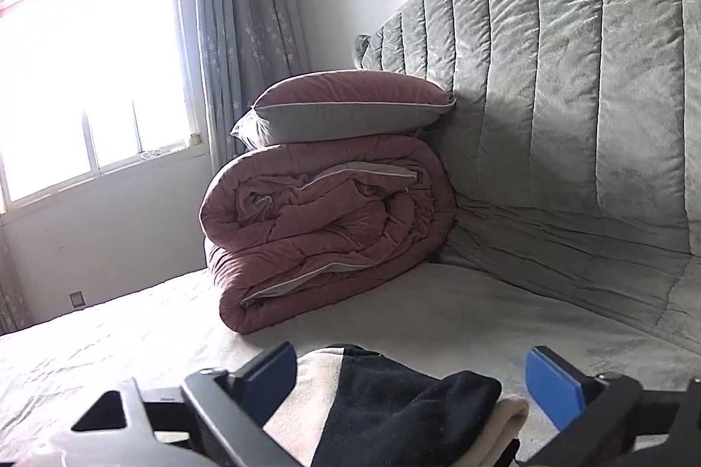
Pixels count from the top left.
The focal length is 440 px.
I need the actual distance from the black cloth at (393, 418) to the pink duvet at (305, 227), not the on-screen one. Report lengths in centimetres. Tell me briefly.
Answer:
About 62.2 cm, straight-line.
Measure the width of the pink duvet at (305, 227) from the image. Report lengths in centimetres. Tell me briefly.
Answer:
Close to 30.5 cm.
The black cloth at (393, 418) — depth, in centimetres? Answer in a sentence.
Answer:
Its depth is about 22.2 cm.
